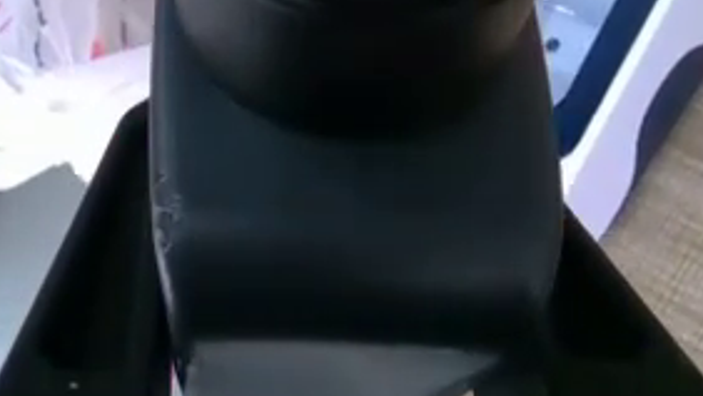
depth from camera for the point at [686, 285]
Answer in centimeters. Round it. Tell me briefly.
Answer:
The camera is separated from the point at [686, 285] by 28 cm.
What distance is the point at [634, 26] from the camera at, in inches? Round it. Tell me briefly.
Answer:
The point at [634, 26] is at a depth of 10 in.
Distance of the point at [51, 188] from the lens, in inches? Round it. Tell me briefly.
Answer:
The z-distance from the camera to the point at [51, 188] is 59 in.
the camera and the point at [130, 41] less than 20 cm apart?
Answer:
no
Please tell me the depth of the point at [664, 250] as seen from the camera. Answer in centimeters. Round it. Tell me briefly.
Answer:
The estimated depth of the point at [664, 250] from the camera is 29 cm.
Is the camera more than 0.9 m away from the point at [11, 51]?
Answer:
no
